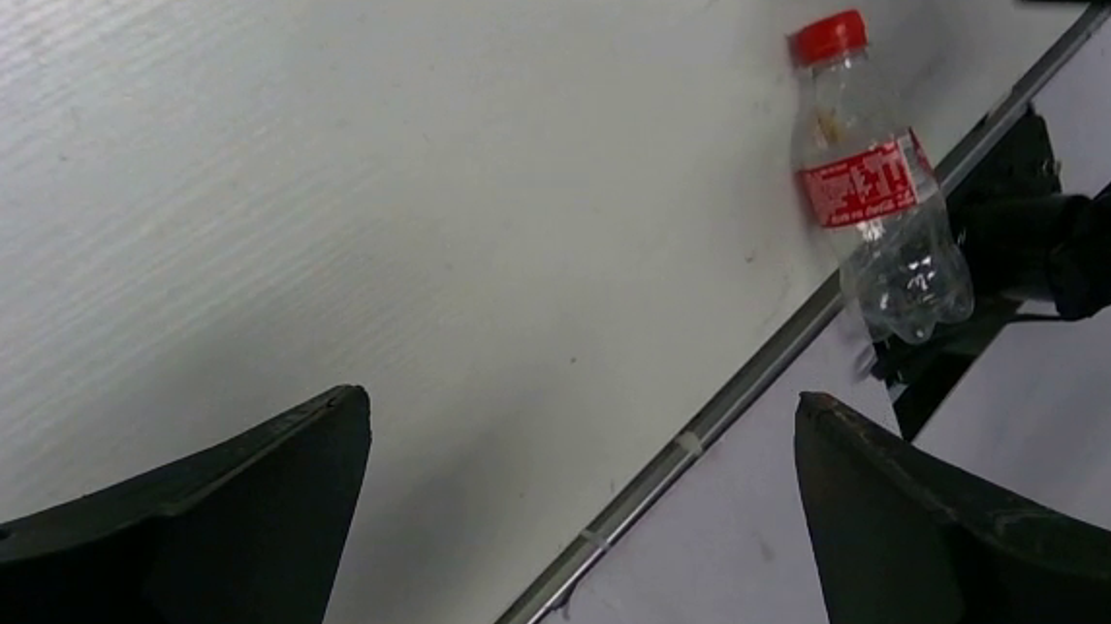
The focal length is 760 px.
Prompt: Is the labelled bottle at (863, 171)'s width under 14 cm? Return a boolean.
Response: true

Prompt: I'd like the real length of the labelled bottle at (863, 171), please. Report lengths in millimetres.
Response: around 162 mm

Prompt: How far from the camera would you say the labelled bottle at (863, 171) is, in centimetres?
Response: around 35.0 cm

